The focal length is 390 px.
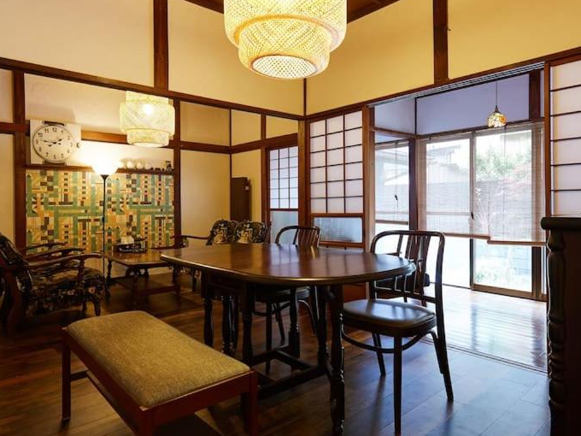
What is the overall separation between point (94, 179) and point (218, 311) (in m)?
3.04

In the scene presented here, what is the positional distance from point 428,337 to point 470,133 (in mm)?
2968

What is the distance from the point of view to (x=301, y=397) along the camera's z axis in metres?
2.26

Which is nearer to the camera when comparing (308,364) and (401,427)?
(401,427)

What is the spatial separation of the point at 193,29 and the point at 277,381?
9.83 feet

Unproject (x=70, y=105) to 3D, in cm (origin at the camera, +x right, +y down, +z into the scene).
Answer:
(-303, -156, 548)

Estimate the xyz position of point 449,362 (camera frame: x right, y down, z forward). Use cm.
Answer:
(110, 99, 271)

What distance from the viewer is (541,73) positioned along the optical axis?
4219mm

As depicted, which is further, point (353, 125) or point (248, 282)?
point (353, 125)

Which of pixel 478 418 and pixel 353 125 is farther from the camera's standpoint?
pixel 353 125

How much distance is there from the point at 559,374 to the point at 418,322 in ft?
2.71

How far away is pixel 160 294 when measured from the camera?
5.00 meters

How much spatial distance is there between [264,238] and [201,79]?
6.61 ft

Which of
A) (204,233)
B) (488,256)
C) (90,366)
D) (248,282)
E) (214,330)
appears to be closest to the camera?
(90,366)

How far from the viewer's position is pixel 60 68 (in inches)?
111

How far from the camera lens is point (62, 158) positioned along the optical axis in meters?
5.33

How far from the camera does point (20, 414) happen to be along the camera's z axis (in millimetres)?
2160

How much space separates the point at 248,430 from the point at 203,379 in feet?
1.01

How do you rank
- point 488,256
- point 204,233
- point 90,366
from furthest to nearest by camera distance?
1. point 204,233
2. point 488,256
3. point 90,366

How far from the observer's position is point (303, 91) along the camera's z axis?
14.5 ft

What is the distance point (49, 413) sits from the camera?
7.10 feet

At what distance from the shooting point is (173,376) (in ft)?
4.56

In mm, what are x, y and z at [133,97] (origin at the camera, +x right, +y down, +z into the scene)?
(-1753, -1365, 4424)
